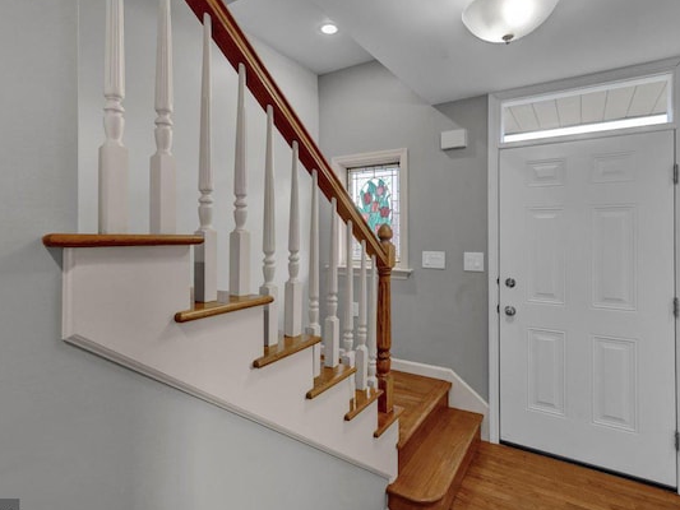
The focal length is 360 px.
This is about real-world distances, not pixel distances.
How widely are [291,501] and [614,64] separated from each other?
9.08ft

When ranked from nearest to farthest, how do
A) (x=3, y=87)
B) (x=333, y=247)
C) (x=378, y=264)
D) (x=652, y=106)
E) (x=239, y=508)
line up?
(x=3, y=87), (x=239, y=508), (x=333, y=247), (x=378, y=264), (x=652, y=106)

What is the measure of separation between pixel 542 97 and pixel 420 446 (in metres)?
2.38

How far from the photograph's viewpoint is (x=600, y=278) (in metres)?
2.29

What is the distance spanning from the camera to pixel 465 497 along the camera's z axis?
2.04m

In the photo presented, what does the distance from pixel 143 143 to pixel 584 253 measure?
267 centimetres

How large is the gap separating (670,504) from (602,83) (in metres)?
2.45

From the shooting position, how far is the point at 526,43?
190cm

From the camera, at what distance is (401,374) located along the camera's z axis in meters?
2.93

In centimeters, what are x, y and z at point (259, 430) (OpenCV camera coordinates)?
(-24, 52, 107)

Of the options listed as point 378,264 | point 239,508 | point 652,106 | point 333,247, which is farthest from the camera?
point 652,106

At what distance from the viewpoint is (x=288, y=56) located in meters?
3.00

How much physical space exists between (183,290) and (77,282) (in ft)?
0.72

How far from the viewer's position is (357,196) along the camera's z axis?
3.26 metres

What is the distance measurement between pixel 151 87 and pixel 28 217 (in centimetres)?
162

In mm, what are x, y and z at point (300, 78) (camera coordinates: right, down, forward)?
(-342, -1523, 3144)

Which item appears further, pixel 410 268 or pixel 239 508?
pixel 410 268

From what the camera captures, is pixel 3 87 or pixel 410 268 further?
pixel 410 268

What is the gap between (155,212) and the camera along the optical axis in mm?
801

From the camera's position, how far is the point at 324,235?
3.30 metres

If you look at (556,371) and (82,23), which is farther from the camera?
(556,371)

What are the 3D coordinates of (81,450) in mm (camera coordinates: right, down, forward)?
(-472, 357, 661)

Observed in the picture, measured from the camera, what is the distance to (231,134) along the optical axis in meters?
2.41
